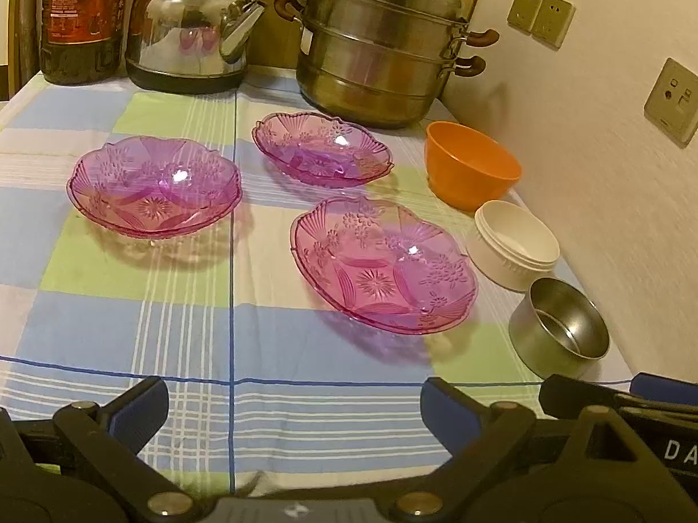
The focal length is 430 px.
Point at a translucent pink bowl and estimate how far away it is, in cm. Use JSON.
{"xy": [384, 266], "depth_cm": 45.1}
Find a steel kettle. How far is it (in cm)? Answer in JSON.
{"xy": [193, 16], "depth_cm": 57.8}
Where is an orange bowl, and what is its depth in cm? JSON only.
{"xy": [469, 170], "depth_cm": 49.6}
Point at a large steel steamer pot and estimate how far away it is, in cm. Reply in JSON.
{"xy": [384, 29], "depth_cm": 56.0}
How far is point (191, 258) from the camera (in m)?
0.40
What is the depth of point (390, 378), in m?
0.35
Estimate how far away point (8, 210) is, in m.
0.39
